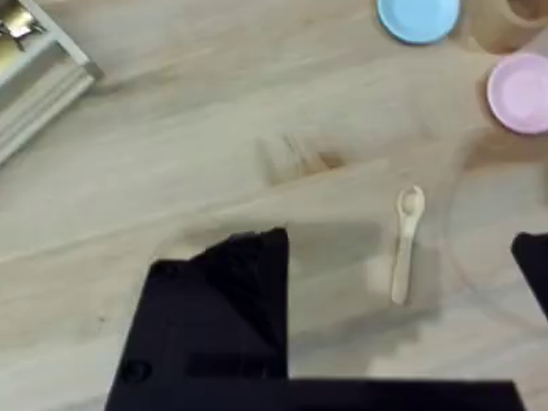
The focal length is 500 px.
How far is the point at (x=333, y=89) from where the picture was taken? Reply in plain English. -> Measured from the camera, the point at (x=333, y=89) is 47.8 centimetres away.
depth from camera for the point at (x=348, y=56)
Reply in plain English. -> The point at (x=348, y=56) sits 48.2 centimetres from the camera.
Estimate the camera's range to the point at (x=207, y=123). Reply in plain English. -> In this image, the depth of the point at (x=207, y=123) is roughly 47.3 centimetres.
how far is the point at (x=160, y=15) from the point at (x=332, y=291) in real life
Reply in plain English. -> The point at (x=332, y=291) and the point at (x=160, y=15) sit about 31.0 centimetres from each other.
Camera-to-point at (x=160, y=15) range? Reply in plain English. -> The distance from the camera to the point at (x=160, y=15) is 48.7 centimetres.
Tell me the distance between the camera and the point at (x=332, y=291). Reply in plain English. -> Along the camera's viewing axis, the point at (x=332, y=291) is 45.5 centimetres out.
